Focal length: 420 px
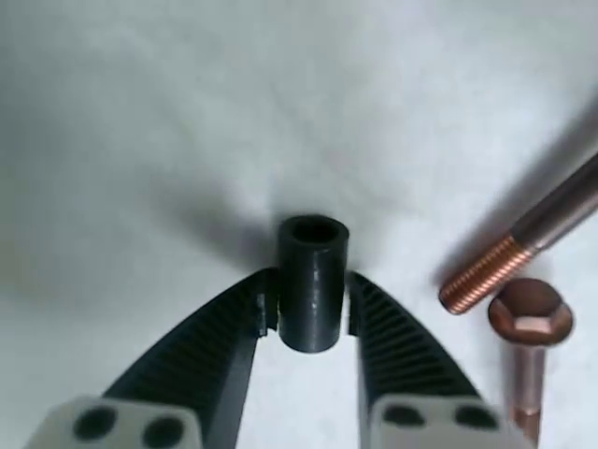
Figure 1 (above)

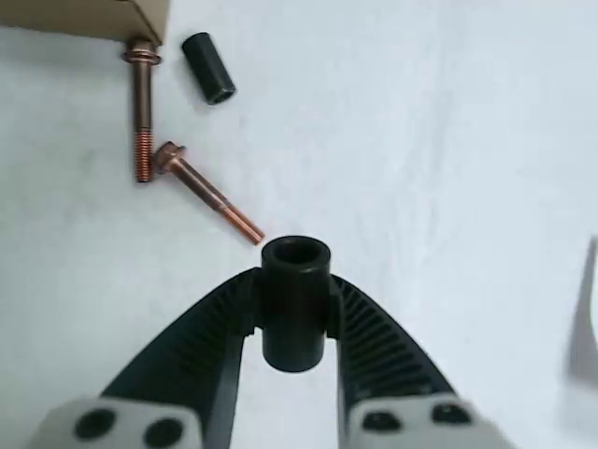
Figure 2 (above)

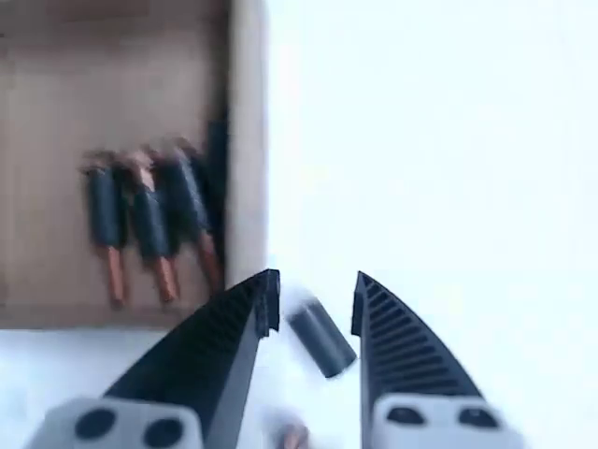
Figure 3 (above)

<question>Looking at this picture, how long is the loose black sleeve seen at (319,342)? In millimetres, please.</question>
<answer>34</answer>
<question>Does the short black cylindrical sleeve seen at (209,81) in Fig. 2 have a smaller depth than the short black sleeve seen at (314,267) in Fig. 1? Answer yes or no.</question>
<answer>No.</answer>
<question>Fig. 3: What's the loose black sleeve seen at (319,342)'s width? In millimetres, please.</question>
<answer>17</answer>
